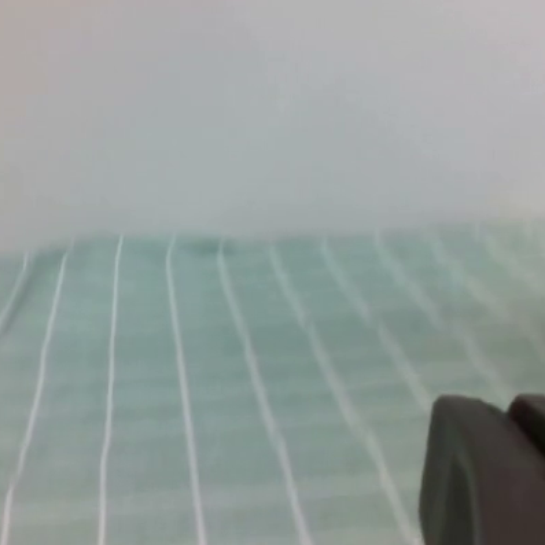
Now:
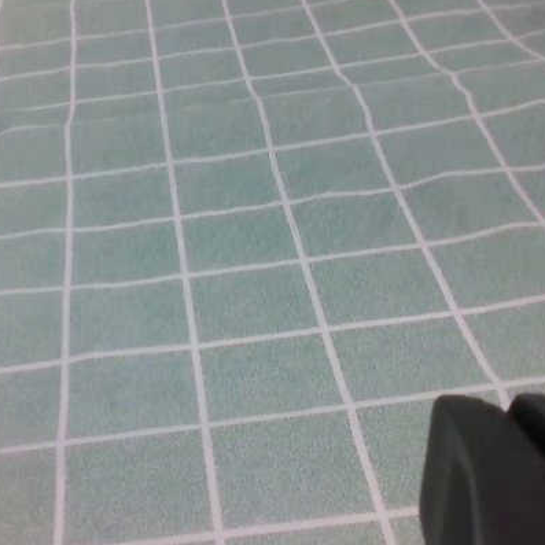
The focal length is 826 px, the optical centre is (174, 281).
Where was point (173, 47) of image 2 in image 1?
[201, 388]
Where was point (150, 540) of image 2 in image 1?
out of view
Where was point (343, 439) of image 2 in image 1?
out of view
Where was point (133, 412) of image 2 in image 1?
out of view
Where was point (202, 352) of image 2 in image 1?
out of view
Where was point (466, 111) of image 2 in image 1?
hidden
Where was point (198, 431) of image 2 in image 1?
out of view
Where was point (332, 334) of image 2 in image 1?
out of view
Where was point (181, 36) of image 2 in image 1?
[209, 378]
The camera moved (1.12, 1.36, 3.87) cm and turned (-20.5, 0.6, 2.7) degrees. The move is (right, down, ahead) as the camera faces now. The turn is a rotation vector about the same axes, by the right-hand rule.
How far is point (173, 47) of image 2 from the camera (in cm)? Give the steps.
In image 1: (201, 388)
Lens distortion: small
Without the rotation = (201, 388) rotated by (20.5, -0.6, -2.7) degrees = (191, 87)
Disparity in y = 87 - 47 = 40 px
Pixels from centre = 87 - 281 = -194 px
Depth = (focal length × move down - pixels from centre × move ahead) / disparity = (826 × 1.36 - (-194) × 3.87) / 40 = (1123.36 - (-750.78)) / 40 = 1874.14 / 40 = 46.9 cm
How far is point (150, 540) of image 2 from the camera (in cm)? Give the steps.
In image 1: out of view, so can't triangulate
Depth by eye ≈ 24.3 cm
